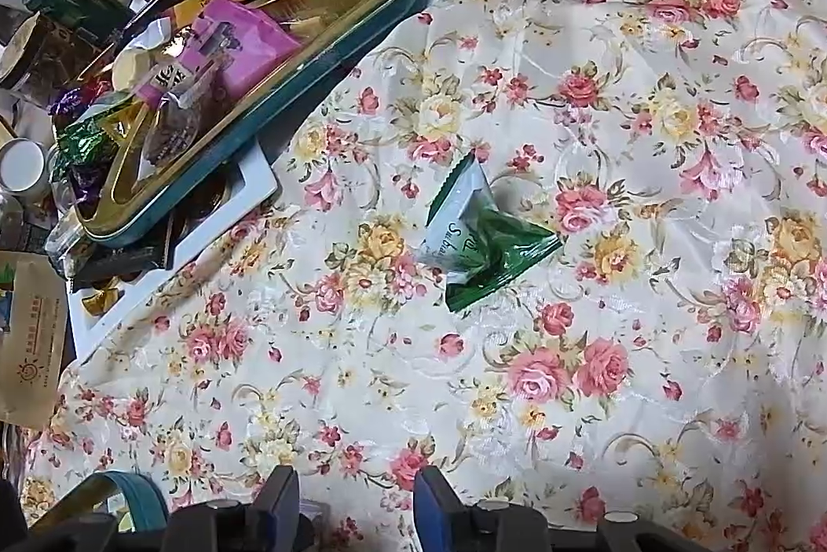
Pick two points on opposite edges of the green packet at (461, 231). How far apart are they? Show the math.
True span ~ 5.7 cm
Endpoints: (432, 203), (512, 281)
Span in pixels = sqrt((512 - 432)**2 + (281 - 203)**2) = 112 px
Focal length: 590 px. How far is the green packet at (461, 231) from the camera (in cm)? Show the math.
Distance from the camera = focal length * true span / span in pixels = 590 * 5.7 / 112 = 30.0 cm
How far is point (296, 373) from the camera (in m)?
0.350
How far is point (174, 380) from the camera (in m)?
0.405
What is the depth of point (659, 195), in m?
0.257
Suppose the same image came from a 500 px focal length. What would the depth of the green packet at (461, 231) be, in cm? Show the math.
Distance from the camera = focal length * true span / span in pixels = 500 * 5.7 / 112 = 25.4 cm
